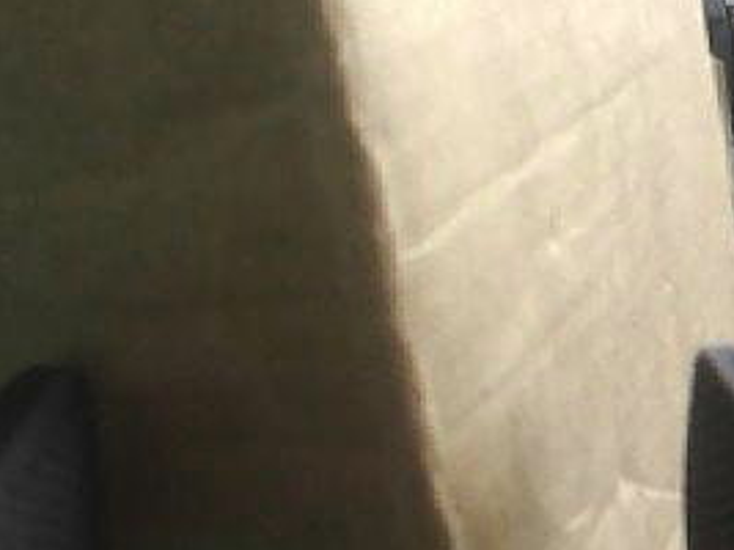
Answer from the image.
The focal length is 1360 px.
Of the spot at pixel 573,471 and the spot at pixel 372,4, which is a longer way from the camera? Answer in a sentence.
Answer:
The spot at pixel 573,471 is further.
camera to the spot at pixel 116,86 distance pls
Tell me briefly.
Answer:
10.8 centimetres from the camera.
How far does the spot at pixel 292,529 lie from the point of view of this shot? Answer in a sentence.
Answer:
It's about 11.6 centimetres away.
